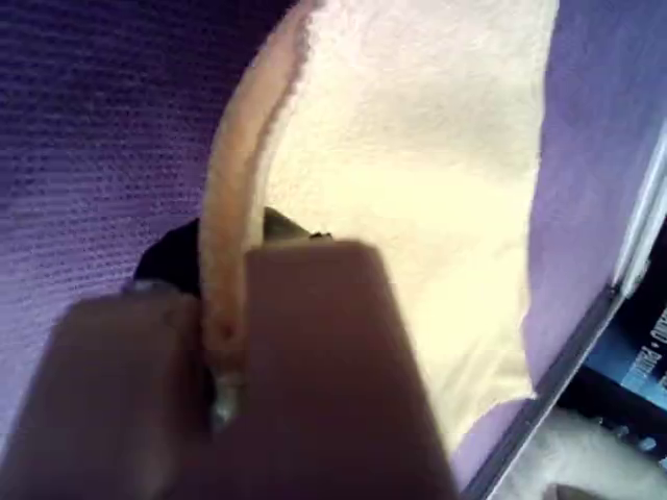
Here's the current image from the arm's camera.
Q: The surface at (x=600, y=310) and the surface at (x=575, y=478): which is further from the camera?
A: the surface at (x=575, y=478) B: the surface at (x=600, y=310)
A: A
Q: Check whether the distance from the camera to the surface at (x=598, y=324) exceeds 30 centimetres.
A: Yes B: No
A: A
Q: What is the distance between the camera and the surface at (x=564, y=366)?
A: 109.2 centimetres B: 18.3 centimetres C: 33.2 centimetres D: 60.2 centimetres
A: D
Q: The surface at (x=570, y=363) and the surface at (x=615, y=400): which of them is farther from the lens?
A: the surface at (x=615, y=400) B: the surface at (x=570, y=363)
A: A
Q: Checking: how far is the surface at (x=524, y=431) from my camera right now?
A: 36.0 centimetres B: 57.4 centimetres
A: B
